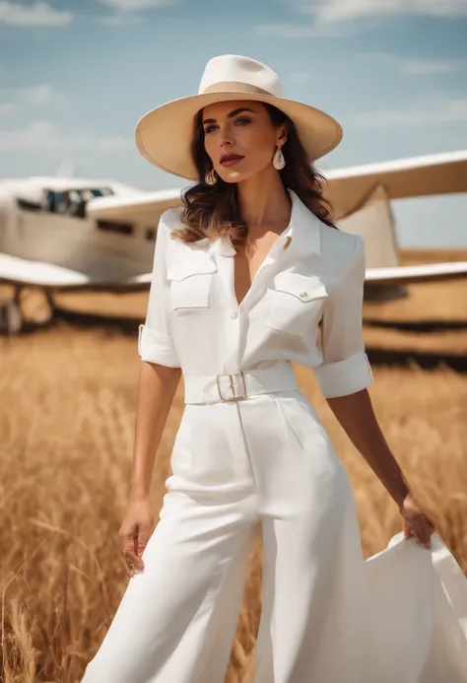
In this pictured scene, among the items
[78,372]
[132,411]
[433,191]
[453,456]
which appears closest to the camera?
[453,456]

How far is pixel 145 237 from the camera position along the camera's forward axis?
47.9ft

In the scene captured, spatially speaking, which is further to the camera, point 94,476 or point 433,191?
point 433,191

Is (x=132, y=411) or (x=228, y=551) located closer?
(x=228, y=551)

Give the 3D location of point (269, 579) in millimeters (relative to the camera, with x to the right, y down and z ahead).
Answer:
(73, 481, 1729)

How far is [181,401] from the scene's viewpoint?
7.48 m

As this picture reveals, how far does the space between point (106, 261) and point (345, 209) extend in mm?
3937

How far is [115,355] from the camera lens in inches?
458

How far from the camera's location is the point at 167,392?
6.08ft

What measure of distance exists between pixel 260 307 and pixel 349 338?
27 cm

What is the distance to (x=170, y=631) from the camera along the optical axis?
1.61 metres

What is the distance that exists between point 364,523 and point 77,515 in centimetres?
122

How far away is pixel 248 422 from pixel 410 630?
2.26ft

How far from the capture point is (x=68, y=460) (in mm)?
4090

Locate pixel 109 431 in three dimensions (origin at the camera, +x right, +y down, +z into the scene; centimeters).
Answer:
(-65, 47, 450)

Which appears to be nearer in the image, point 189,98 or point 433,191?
point 189,98

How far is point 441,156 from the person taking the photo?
36.4 ft

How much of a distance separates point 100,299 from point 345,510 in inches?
871

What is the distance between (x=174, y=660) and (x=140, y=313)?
18.4 meters

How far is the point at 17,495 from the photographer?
3.42m

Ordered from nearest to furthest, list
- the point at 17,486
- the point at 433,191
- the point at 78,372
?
the point at 17,486 < the point at 78,372 < the point at 433,191

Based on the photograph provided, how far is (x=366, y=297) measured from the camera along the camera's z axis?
1454cm

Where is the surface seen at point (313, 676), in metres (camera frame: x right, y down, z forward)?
(0.16, 0.68, 1.74)
